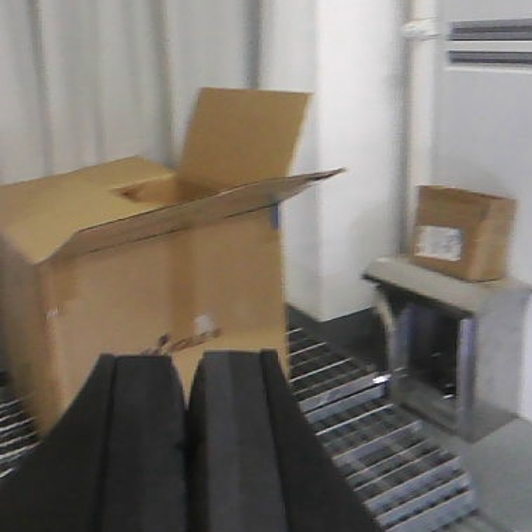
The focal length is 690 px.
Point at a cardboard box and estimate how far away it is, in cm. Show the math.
Location: (462, 226)
Edges: (455, 275), (468, 191)
Apparent size = √((468 − 455)² + (275 − 191)²) = 85 px
Real size ≈ 20.1 cm
Distance from the camera = focal length × real size ÷ apparent size = 690 × 20.1 ÷ 85 = 163.2 cm
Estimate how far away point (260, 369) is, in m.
0.104
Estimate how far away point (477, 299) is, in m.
1.562
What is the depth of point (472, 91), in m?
1.686
